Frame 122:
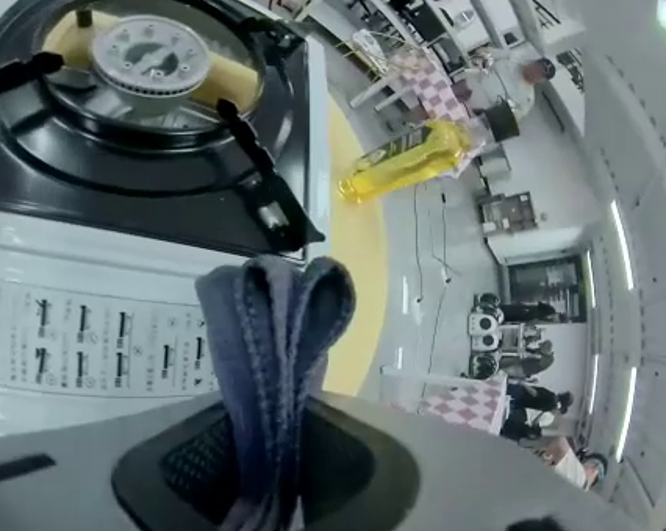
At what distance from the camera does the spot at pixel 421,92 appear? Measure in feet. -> 4.9 ft
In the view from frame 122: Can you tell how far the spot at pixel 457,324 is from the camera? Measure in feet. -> 10.3 ft
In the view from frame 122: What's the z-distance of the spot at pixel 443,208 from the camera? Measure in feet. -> 10.4 ft
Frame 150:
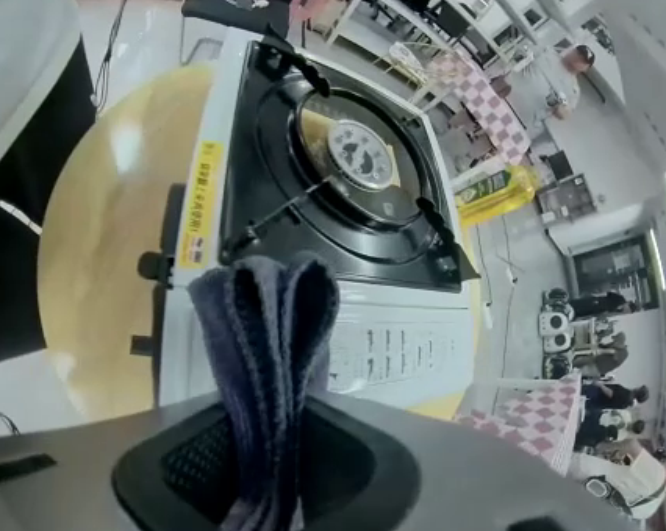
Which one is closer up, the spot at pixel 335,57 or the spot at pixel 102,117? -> the spot at pixel 102,117
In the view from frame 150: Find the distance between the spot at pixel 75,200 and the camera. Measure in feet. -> 0.4 ft
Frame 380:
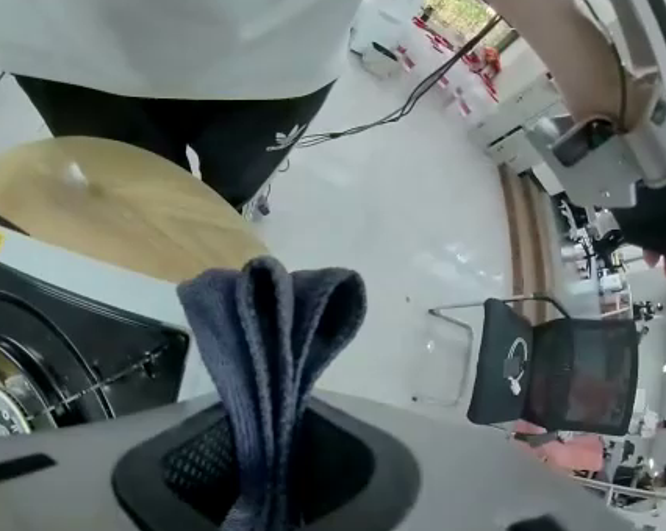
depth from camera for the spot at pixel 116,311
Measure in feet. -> 0.3 ft
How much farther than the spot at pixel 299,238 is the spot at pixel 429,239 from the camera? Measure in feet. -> 1.4 ft
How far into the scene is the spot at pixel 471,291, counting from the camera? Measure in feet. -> 5.2 ft
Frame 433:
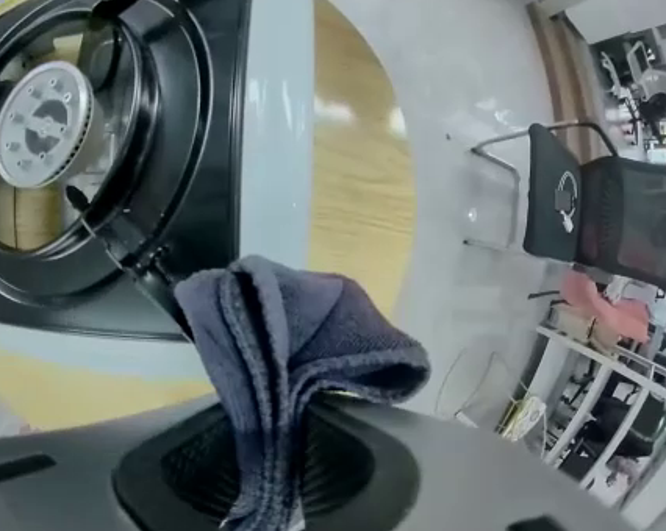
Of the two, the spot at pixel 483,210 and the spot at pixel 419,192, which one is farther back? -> the spot at pixel 483,210
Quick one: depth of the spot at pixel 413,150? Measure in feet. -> 3.4 ft
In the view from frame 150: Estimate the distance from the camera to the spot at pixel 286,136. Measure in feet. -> 0.4 ft
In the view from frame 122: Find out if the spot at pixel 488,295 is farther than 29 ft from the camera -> nope
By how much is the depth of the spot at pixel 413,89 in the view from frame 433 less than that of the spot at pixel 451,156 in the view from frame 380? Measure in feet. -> 2.9 ft
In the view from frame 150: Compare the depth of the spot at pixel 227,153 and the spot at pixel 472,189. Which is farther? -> the spot at pixel 472,189
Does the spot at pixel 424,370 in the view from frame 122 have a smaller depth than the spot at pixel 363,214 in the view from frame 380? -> nope
